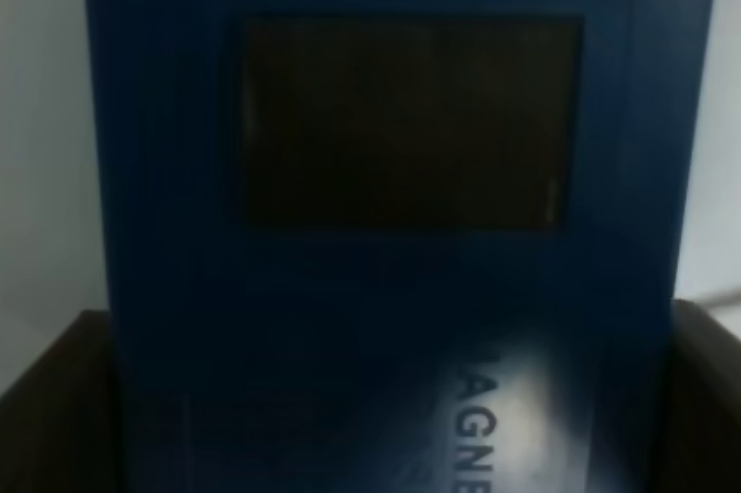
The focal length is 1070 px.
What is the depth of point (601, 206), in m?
0.103
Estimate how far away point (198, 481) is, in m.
0.109
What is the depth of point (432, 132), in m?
0.100
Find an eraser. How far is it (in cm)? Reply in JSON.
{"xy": [396, 155], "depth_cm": 10.0}
